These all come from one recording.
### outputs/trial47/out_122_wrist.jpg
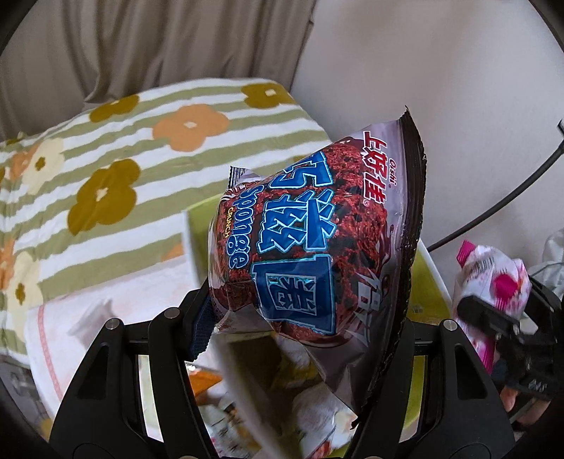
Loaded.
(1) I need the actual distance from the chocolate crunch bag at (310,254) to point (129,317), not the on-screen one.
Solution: ~31 centimetres
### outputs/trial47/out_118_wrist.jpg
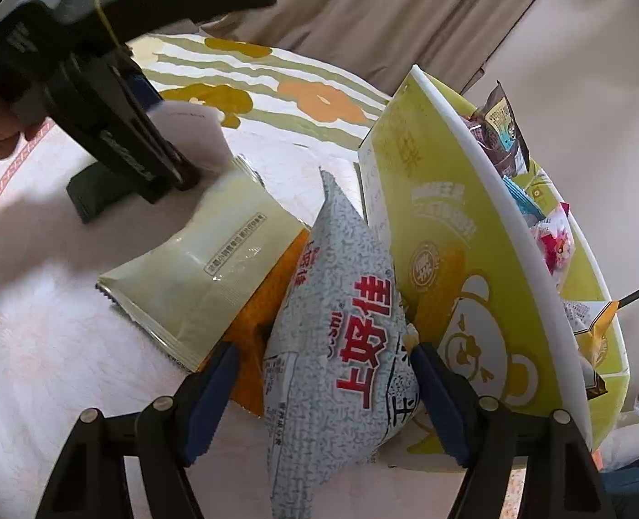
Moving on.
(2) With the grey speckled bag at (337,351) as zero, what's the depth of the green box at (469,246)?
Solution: ~4 centimetres
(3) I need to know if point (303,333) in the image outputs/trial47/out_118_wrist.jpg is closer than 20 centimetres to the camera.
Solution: yes
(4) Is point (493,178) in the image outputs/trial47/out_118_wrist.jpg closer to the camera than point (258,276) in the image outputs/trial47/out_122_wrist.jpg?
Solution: no
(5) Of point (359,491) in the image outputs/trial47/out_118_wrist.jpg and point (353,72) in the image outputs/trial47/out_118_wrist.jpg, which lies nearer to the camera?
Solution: point (359,491) in the image outputs/trial47/out_118_wrist.jpg
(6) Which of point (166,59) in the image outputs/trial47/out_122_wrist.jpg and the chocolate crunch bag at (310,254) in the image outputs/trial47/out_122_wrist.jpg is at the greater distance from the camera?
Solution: point (166,59) in the image outputs/trial47/out_122_wrist.jpg
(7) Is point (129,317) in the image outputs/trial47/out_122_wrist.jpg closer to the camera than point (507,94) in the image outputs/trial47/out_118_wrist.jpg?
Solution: yes
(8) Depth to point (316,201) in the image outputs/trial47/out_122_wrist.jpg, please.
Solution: ~7 centimetres
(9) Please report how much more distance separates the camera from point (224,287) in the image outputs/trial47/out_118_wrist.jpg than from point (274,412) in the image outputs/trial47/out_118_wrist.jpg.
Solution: ~4 centimetres
